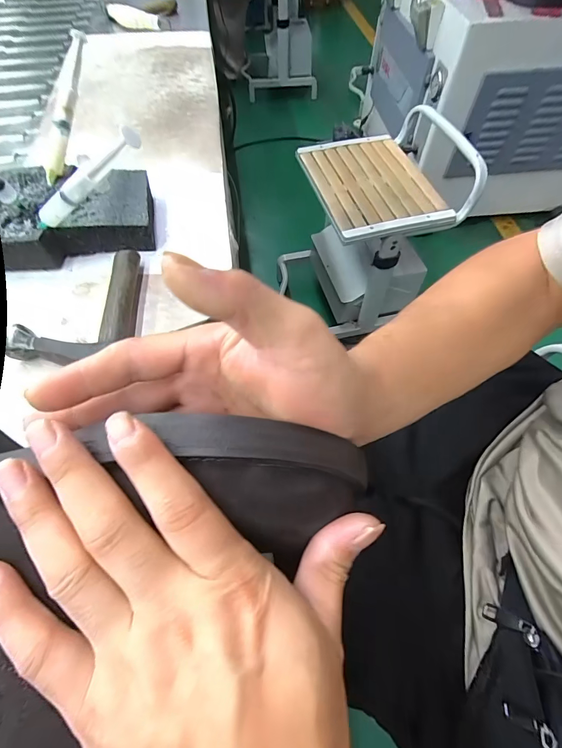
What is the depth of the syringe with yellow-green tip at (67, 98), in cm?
36.1
